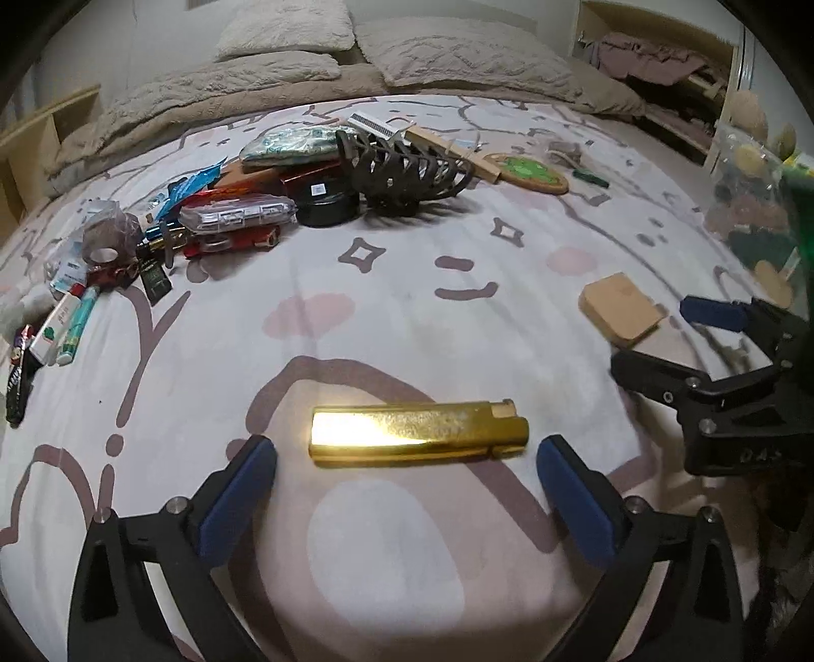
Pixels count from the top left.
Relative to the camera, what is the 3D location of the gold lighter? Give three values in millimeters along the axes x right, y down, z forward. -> (-8, 29, 103)
